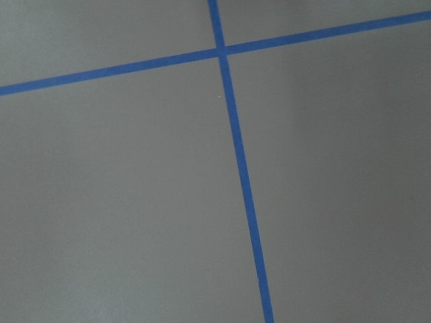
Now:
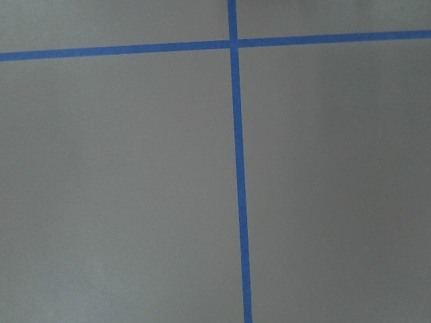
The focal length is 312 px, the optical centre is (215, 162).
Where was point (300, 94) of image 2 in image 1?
[301, 97]
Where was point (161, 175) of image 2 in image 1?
[161, 203]
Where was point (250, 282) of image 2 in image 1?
[272, 309]
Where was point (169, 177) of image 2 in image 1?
[170, 205]
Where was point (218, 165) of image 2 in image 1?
[221, 184]
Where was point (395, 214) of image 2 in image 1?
[421, 215]
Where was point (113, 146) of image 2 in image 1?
[105, 178]
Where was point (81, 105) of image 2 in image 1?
[66, 138]
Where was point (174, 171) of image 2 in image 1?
[174, 197]
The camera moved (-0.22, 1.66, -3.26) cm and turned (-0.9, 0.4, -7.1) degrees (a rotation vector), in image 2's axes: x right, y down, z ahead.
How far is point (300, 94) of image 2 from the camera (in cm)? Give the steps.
Same point in image 1: (301, 97)
Lens distortion: small
Corrected for the turn = (301, 97) rotated by (0.9, -0.4, 7.1) degrees = (307, 103)
Shift in y = 103 - 94 = 9 px, too small to triangulate
Estimated depth ≈ 38.1 cm
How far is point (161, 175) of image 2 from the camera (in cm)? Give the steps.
Same point in image 1: (161, 203)
Lens distortion: small
Corrected for the turn = (161, 203) rotated by (0.9, -0.4, 7.1) degrees = (155, 191)
Shift in y = 191 - 175 = 16 px
Pixels from centre = 191 - 162 = 29 px
Depth = (focal length * move down - pixels from centre * move ahead) / shift = (312 * 1.66 - 29 * (-3.26)) / 16 = (517.92 - (-94.54)) / 16 = 612.46 / 16 = 38.3 cm
